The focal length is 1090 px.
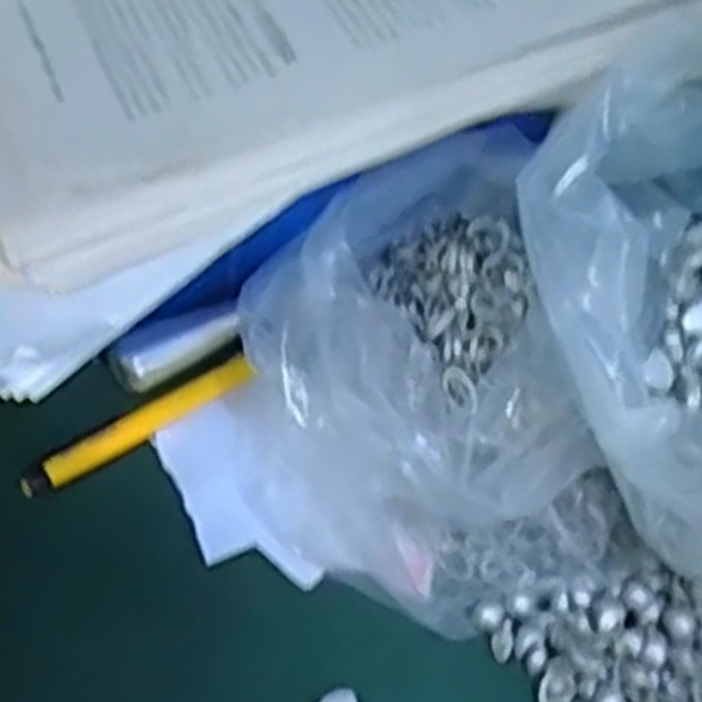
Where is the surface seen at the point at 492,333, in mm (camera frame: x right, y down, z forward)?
(48, -6, 376)

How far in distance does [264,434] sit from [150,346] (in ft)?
0.17

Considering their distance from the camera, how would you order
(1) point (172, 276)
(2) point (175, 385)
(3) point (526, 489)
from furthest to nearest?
(2) point (175, 385)
(3) point (526, 489)
(1) point (172, 276)

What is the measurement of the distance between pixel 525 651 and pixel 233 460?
0.11m

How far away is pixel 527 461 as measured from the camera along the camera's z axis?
1.149ft

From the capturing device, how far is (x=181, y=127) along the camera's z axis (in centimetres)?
31.5

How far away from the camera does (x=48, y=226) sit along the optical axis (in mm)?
294

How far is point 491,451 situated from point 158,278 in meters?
0.12

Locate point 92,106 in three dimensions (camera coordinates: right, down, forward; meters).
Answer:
(-0.077, -0.073, 0.316)

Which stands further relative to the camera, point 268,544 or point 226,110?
point 268,544

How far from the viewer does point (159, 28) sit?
1.098 feet

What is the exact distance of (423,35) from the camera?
0.34m

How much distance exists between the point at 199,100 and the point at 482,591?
18.2cm

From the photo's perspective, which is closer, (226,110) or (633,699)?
(226,110)

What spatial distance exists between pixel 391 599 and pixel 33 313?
0.15m

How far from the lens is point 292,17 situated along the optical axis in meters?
0.34

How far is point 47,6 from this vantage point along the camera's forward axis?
1.095 feet

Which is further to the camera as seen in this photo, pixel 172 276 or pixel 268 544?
pixel 268 544

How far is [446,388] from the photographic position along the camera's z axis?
14.38 inches

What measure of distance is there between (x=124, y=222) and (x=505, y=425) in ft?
0.46

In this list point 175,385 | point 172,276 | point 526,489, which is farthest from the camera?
point 175,385

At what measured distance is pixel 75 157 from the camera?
30.6 centimetres

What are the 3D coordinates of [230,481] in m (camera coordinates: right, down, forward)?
(-0.041, 0.044, 0.374)
